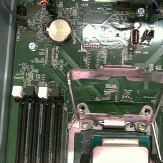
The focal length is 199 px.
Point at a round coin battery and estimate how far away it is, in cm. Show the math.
Location: (57, 30)
Endpoints: (51, 21), (66, 42)
Size in the image = sqrt((66 - 51)^2 + (42 - 21)^2) = 26 px
Physical size ≈ 2.2 cm
Distance from the camera = focal length * physical size / size in the image = 199 * 2.2 / 26 = 16.8 cm
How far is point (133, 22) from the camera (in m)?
0.178
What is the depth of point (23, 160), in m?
0.165
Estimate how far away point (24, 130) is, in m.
0.166
